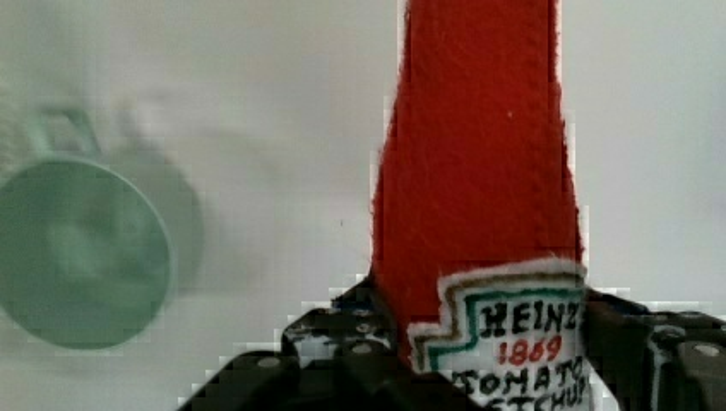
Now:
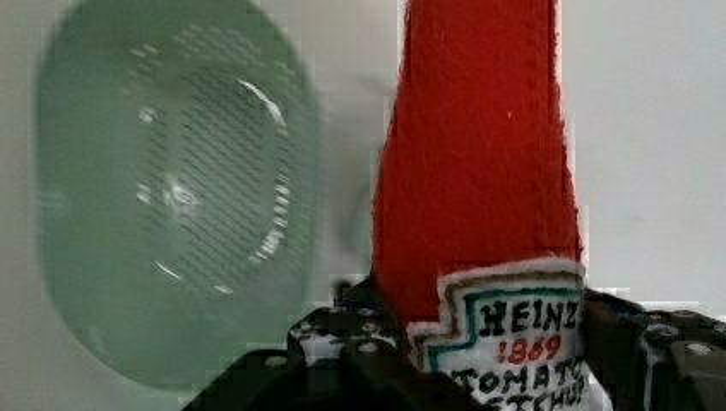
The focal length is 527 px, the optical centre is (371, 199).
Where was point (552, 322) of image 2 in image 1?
moved
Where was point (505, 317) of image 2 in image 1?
moved
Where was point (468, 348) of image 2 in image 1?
moved
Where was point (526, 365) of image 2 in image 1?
moved
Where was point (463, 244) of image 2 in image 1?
moved
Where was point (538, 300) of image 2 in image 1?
moved
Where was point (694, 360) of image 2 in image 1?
on the gripper
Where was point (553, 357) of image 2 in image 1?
moved
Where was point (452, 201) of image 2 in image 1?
moved
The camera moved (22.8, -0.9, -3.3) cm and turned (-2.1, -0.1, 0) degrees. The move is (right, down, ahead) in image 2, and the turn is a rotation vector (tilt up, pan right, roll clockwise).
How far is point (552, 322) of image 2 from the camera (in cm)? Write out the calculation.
Match in image 1: it moved, so can't triangulate
Depth by eye ≈ 13.7 cm
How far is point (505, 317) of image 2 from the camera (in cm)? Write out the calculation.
Match in image 1: it moved, so can't triangulate
Depth by eye ≈ 13.4 cm
